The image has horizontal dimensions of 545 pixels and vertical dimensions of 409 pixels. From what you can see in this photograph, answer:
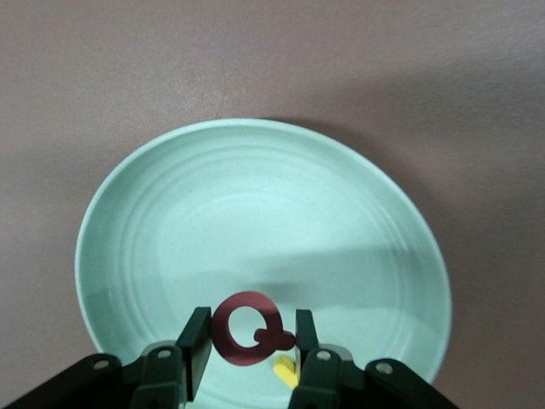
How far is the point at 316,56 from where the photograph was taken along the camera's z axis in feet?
0.539

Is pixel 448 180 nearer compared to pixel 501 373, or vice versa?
pixel 448 180

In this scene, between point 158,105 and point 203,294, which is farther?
point 203,294

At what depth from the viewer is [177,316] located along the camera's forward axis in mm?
216

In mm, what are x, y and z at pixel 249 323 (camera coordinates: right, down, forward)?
(-14, 73, 209)

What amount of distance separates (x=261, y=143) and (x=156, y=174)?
0.200 feet

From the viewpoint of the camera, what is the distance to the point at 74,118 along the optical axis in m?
0.194

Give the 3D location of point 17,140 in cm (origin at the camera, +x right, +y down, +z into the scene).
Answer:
(-15.3, -3.8, 20.3)

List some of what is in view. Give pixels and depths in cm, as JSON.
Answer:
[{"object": "yellow letter", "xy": [286, 371], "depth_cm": 20.7}]

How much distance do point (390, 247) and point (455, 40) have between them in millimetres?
101

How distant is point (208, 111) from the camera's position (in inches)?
7.09

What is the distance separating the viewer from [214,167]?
18.1cm

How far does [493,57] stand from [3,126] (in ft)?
0.872

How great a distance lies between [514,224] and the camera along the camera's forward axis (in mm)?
171

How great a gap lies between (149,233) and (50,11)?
128mm

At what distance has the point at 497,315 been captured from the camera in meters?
0.186

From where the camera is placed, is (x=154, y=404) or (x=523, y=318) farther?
(x=523, y=318)

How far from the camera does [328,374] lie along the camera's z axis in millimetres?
105
